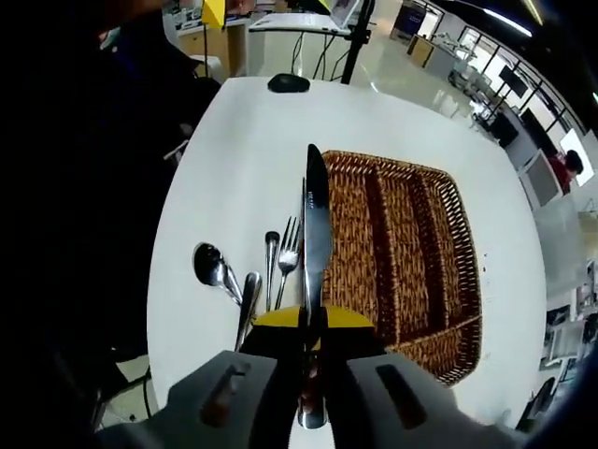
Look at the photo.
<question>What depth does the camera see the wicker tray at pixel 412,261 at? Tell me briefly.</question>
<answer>Looking through the camera, the wicker tray at pixel 412,261 is about 26.1 cm away.</answer>
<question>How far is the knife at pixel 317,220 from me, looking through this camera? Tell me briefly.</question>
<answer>The distance between the lens and the knife at pixel 317,220 is 12.7 cm.</answer>
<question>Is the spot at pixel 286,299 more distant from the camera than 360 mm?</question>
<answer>no</answer>
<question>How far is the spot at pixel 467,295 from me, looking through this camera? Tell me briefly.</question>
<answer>The distance between the lens and the spot at pixel 467,295 is 22.8 cm.</answer>
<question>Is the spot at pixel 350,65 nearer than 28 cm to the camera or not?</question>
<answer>no</answer>
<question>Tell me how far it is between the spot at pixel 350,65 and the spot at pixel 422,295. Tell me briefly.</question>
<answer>distance from the spot at pixel 350,65 to the spot at pixel 422,295 is roughly 75.1 cm</answer>
